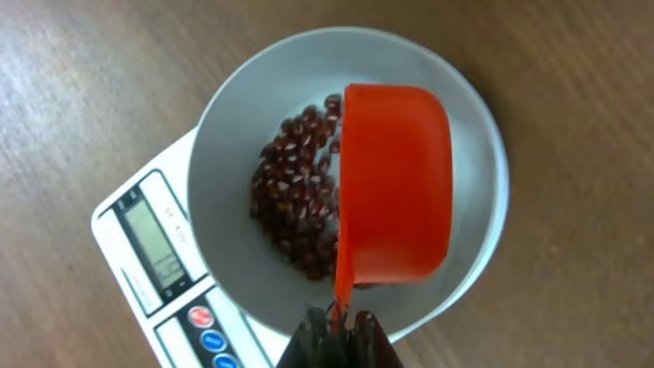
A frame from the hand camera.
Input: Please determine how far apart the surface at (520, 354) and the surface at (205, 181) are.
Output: about 17.8 centimeters
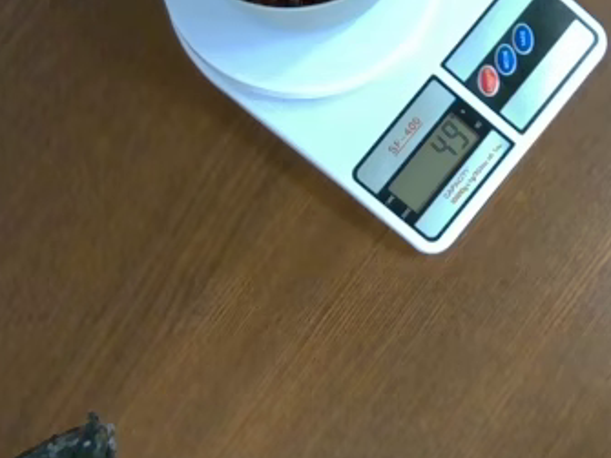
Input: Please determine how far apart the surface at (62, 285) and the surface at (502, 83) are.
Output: about 26.0 centimeters
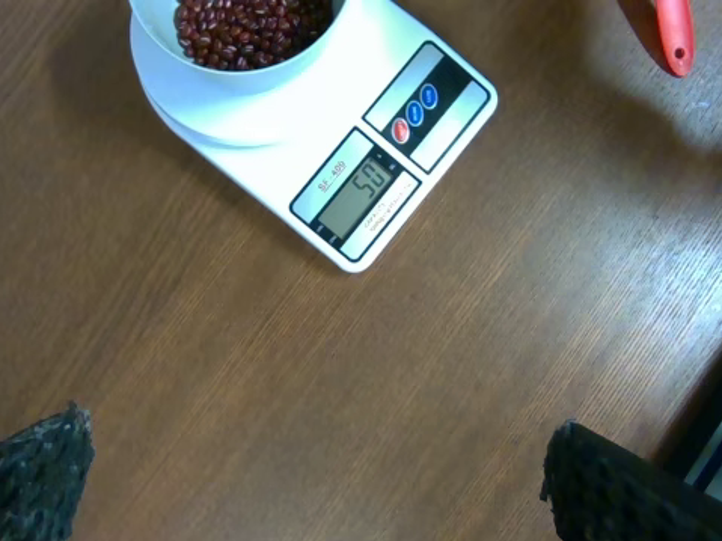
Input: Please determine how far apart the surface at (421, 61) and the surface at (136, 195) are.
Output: about 20.6 centimeters
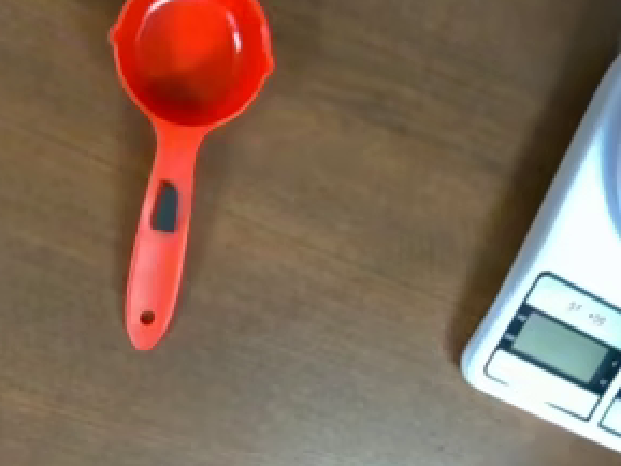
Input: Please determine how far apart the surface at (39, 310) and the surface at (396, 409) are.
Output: about 17.2 centimeters
